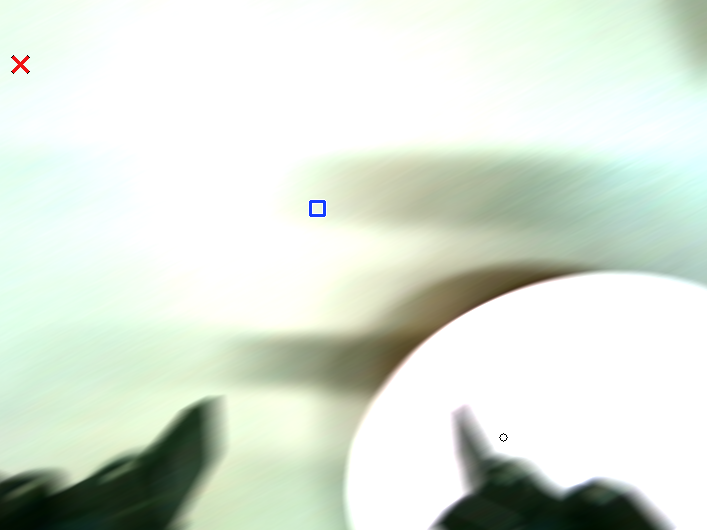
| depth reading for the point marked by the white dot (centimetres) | 21.9 |
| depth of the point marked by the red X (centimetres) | 18.9 |
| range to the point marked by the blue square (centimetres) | 19.9 |
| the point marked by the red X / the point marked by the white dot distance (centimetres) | 28.8 |
